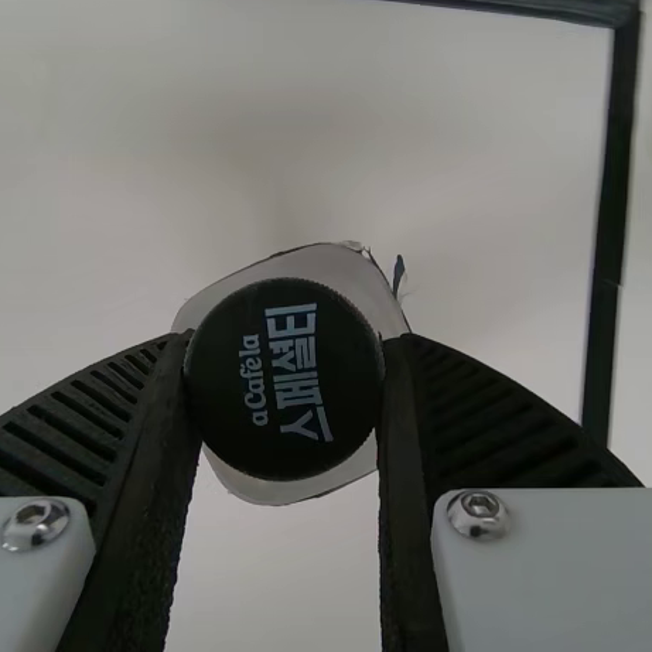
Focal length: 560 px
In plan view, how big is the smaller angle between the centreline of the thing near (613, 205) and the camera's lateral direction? 81°
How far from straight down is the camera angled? 6°
